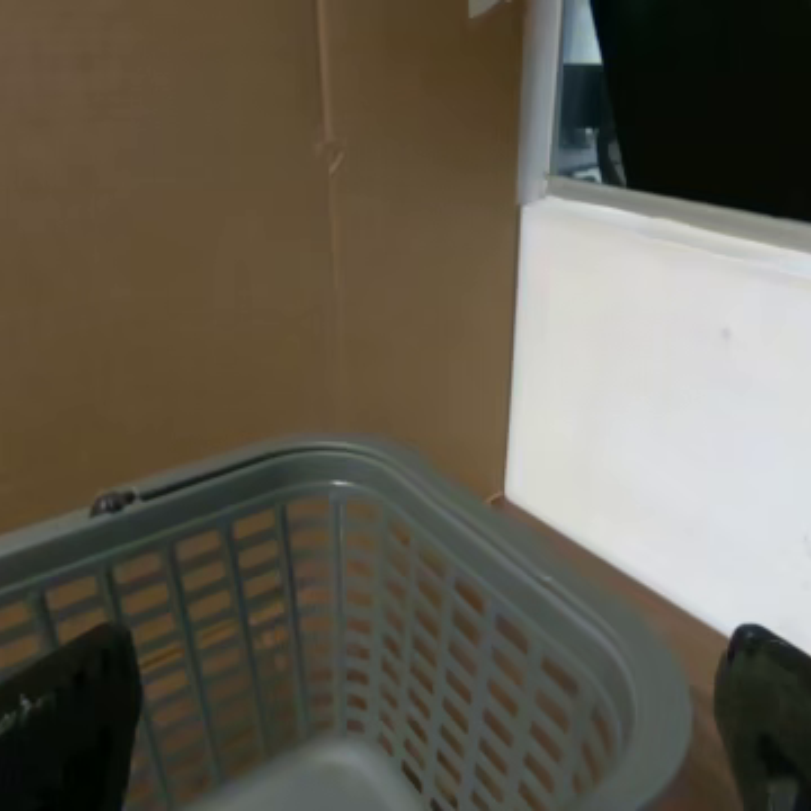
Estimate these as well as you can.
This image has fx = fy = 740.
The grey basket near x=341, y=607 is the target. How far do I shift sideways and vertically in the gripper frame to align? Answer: To line the gripper up with the grey basket near x=341, y=607 in its own frame, it should move 56 millimetres to the left and 268 millimetres down.
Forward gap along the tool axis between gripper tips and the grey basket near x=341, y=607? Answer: About 315 millimetres, forward only.
